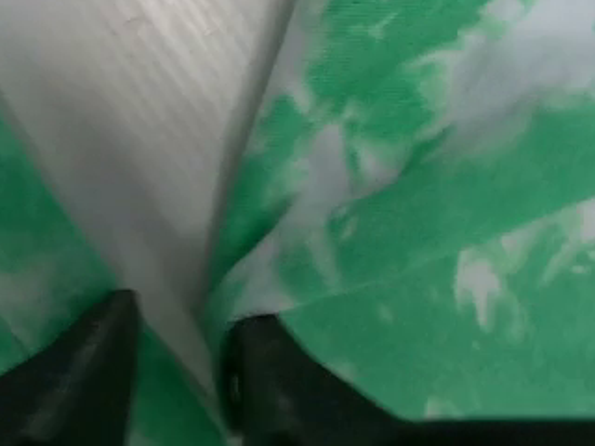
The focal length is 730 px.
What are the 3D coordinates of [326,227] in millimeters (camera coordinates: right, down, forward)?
(5, 1, 140)

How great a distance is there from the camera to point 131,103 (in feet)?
0.454

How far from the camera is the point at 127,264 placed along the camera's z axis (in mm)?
147

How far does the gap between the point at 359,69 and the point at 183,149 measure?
38 millimetres

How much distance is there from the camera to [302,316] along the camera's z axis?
143mm

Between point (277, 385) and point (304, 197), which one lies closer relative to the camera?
point (277, 385)

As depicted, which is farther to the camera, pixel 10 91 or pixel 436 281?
pixel 436 281

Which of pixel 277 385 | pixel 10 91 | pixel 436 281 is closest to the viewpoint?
pixel 277 385

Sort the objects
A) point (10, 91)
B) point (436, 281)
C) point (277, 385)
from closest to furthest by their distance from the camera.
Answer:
point (277, 385)
point (10, 91)
point (436, 281)

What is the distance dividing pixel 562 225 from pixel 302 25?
0.068 metres

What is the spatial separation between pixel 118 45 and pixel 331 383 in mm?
77

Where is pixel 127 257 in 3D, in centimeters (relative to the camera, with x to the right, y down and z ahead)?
(-3.5, 0.7, 14.7)

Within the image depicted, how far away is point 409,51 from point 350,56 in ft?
0.038

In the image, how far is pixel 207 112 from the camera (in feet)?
0.475

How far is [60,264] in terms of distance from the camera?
13.8 centimetres

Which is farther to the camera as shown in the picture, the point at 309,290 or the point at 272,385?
the point at 309,290

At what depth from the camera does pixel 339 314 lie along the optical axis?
0.144 m

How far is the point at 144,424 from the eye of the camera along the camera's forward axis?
0.149 meters

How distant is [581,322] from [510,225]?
0.095 ft

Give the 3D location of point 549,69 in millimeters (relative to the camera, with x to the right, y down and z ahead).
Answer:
(48, -30, 147)

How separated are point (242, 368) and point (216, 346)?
0.024 meters

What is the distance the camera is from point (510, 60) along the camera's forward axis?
14.5 cm

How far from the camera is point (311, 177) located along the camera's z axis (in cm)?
13.9
